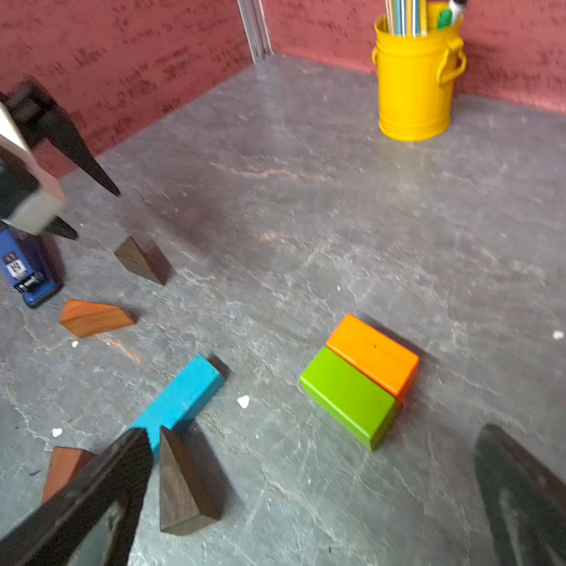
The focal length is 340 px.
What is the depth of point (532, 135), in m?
0.396
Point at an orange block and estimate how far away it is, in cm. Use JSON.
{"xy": [384, 361], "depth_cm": 23.3}
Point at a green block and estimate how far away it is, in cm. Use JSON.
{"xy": [361, 405], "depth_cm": 21.8}
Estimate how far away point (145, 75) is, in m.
0.650
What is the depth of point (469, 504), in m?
0.200
